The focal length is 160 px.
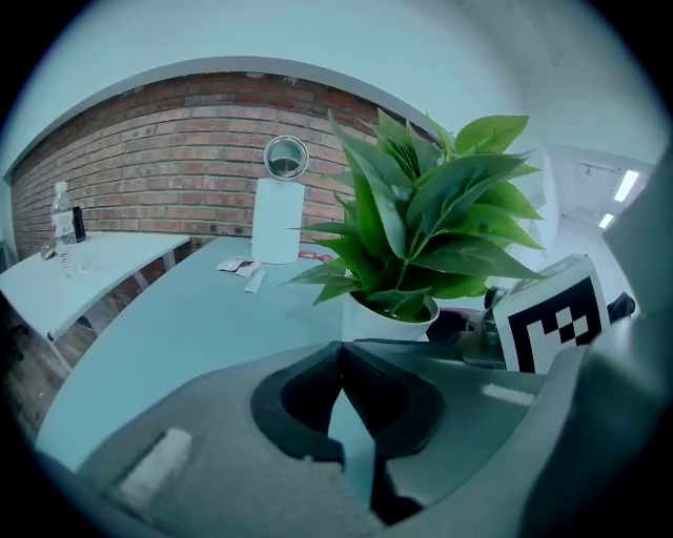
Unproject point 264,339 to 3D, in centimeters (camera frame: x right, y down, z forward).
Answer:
(-9.7, 9.7, 18.8)

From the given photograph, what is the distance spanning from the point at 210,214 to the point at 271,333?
586 millimetres

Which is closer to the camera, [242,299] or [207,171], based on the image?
[242,299]

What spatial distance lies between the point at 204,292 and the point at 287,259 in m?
0.226

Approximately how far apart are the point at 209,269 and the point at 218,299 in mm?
130

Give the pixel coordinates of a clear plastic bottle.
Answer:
(63, 227)

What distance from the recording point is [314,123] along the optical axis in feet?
1.595

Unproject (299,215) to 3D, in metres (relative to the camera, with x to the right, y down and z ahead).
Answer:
(-0.106, -0.140, 0.420)

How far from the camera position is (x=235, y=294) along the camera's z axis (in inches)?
10.00

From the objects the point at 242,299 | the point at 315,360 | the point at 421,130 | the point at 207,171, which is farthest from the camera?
the point at 421,130

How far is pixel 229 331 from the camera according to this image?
182 millimetres

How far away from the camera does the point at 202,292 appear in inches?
9.20

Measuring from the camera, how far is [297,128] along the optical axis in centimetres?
47.8

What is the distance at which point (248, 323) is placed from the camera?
0.675 ft

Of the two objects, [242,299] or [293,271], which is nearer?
[242,299]

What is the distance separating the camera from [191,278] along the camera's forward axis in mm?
258

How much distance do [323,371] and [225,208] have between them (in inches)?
26.41

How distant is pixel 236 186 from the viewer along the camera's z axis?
500 millimetres
